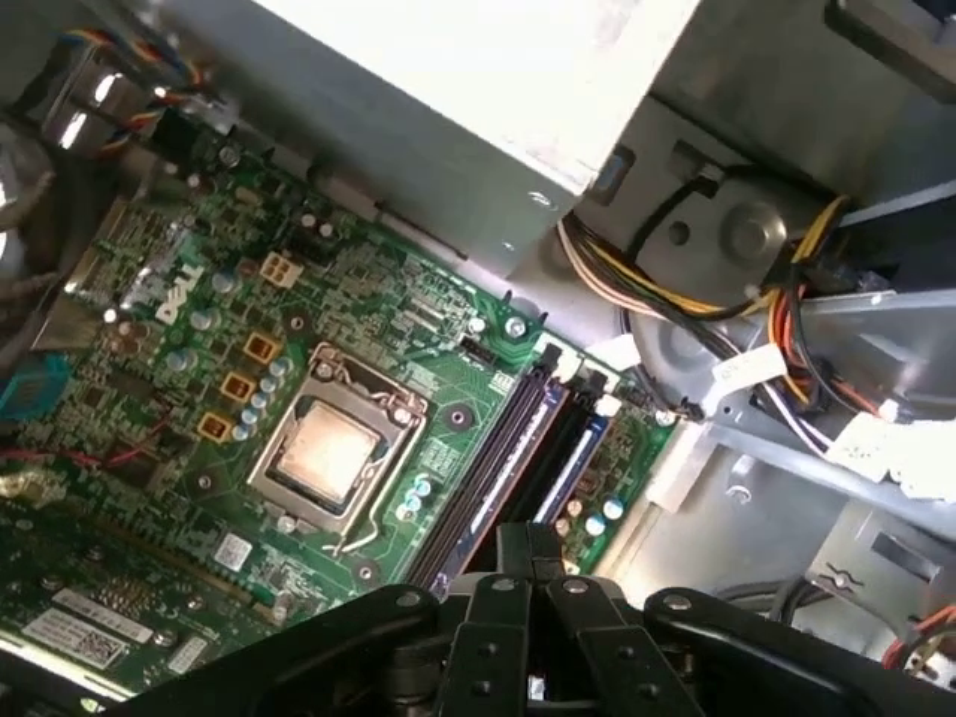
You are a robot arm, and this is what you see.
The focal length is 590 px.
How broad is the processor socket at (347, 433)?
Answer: 5.1 centimeters
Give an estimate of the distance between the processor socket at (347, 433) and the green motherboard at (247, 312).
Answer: 6.3 centimeters
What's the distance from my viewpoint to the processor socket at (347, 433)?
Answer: 23.4 centimeters
